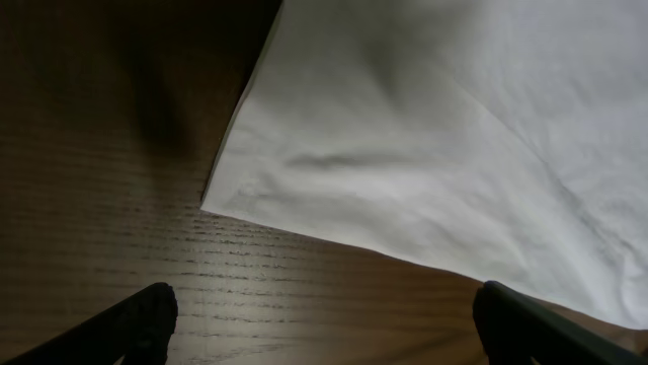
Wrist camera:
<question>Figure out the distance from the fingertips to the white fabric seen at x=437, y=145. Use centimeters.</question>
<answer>Close to 10.5cm.</answer>
